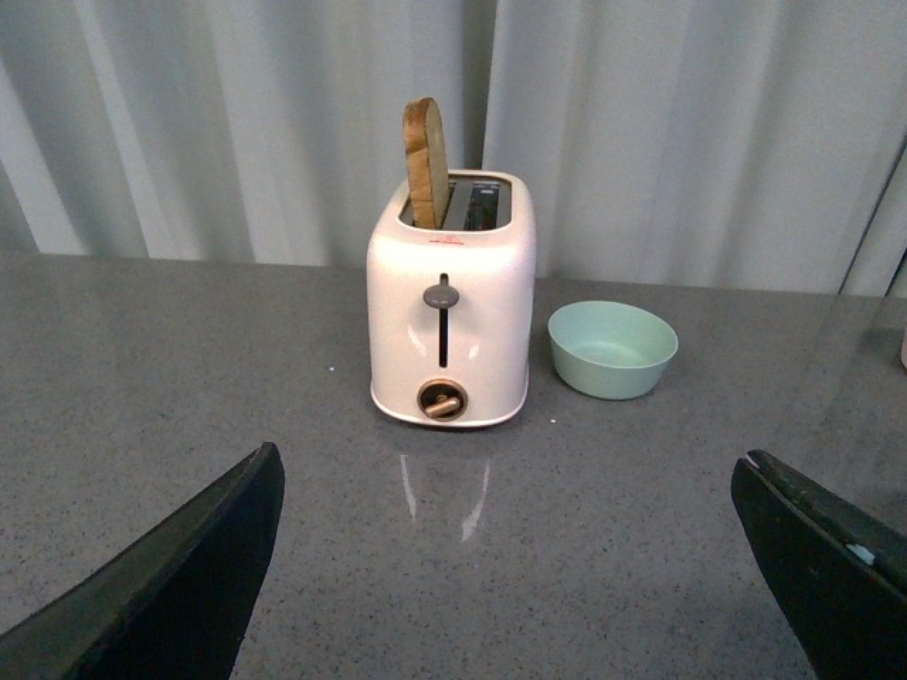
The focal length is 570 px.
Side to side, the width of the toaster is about 12.2cm.
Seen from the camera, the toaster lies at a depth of 38.7cm.
